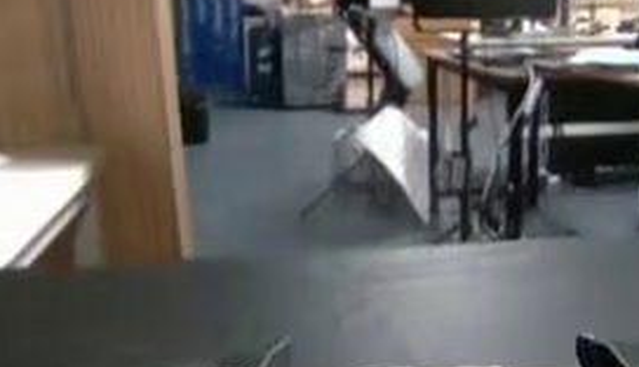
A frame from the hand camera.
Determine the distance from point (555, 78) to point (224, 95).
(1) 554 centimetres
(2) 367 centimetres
1

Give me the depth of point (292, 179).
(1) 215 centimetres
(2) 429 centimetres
2

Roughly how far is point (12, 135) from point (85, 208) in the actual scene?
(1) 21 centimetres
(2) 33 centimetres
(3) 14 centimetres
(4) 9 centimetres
2

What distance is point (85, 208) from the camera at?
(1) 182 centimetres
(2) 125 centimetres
2

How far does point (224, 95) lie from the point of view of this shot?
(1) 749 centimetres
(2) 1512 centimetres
1

